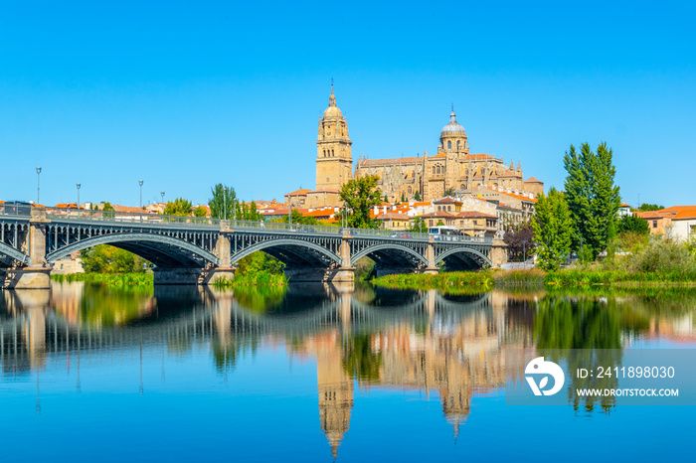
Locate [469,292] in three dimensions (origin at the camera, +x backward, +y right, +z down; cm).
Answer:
(-6825, 981, 492)

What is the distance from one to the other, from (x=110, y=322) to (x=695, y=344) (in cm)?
2599

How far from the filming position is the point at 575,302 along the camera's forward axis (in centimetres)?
5134

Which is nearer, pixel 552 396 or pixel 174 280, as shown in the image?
pixel 552 396

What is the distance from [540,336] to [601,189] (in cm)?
4804

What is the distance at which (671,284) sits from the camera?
6088 cm

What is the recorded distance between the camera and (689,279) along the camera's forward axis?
60.8 metres

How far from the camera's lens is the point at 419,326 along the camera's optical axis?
39281 mm

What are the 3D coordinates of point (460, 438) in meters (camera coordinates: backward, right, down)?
(-17.08, 2.27, 4.18)

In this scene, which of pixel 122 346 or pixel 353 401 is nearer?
pixel 353 401

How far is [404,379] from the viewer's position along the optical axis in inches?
934

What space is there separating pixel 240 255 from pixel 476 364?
48.2 m

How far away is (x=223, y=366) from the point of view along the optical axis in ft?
86.1

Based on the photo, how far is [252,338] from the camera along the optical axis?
112 feet

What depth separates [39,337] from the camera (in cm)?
3341

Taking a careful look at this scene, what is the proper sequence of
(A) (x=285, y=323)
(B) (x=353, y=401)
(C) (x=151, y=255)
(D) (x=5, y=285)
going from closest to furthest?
(B) (x=353, y=401), (A) (x=285, y=323), (D) (x=5, y=285), (C) (x=151, y=255)

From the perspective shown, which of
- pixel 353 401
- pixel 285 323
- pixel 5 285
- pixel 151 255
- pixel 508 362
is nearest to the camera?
pixel 353 401

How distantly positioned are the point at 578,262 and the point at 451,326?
40045 millimetres

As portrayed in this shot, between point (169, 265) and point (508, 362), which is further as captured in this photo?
point (169, 265)

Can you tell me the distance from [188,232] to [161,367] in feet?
140

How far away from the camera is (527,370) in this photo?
24516 mm

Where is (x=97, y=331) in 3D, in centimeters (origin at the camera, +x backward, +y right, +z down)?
(-3625, -1070, 427)

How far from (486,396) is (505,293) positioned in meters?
44.6
